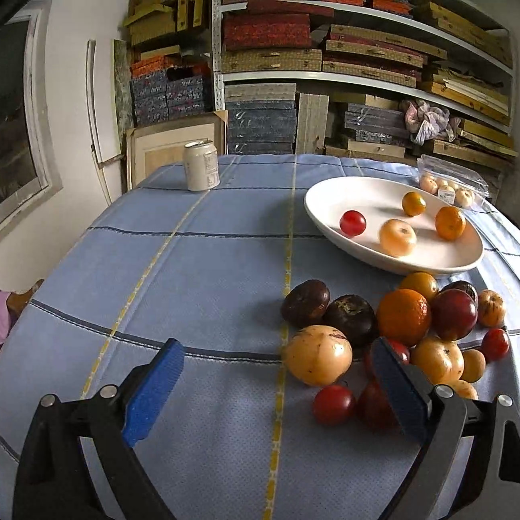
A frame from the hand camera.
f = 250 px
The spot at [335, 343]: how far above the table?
About 3.4 cm.
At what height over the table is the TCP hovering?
About 5.5 cm.
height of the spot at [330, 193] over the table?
About 2.1 cm.
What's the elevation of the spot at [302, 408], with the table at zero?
About 0.0 cm.
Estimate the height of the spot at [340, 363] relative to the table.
About 2.6 cm.
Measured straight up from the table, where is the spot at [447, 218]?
About 4.2 cm.
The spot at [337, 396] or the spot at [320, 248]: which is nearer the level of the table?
The spot at [320, 248].
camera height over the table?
About 16.7 cm.
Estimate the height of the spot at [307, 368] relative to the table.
About 2.5 cm.
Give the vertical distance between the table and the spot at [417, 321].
About 3.7 cm.
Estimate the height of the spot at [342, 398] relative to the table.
About 2.3 cm.
